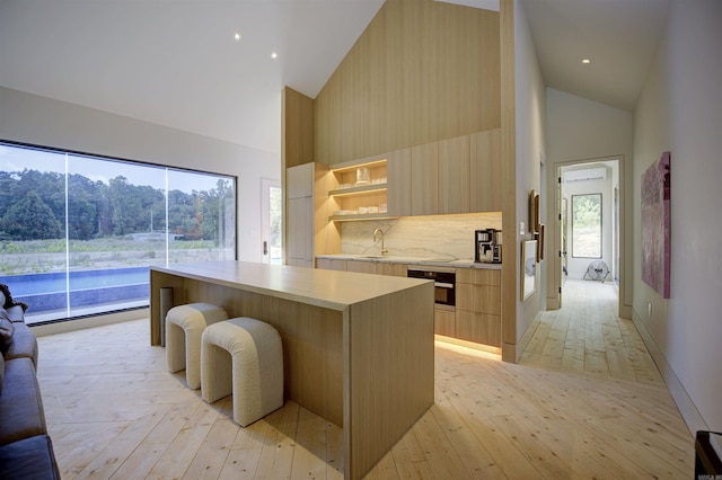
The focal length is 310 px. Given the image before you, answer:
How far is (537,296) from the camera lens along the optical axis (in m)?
4.21

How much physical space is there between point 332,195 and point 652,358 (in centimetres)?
404

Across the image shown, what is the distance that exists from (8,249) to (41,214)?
49 cm

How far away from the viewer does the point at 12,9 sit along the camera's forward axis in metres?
2.77

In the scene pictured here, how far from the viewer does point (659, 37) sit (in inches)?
107

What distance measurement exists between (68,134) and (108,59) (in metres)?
1.06

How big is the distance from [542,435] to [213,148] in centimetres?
563

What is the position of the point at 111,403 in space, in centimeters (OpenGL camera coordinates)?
(-173, -113, -213)

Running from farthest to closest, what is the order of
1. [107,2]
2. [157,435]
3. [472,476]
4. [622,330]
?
[622,330], [107,2], [157,435], [472,476]

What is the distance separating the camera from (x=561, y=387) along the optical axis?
236cm

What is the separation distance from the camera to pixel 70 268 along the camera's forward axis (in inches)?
154

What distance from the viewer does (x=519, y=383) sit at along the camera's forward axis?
2.42 m

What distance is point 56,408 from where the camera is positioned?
207 cm

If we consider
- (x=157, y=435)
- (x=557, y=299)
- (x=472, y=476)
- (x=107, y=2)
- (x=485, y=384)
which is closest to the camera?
(x=472, y=476)

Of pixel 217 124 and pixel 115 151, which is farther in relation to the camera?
pixel 217 124

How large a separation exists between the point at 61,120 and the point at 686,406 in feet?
20.8

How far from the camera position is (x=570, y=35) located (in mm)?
3256

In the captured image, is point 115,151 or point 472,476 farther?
point 115,151

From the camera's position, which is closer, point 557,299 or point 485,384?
point 485,384

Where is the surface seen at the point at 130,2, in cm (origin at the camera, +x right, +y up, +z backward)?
(-230, 237, -308)

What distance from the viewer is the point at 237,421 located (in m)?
1.88

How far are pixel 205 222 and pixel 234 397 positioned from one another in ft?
14.0

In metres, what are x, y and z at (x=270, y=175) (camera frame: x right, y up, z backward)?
(-1.82, 1.30, -6.17)
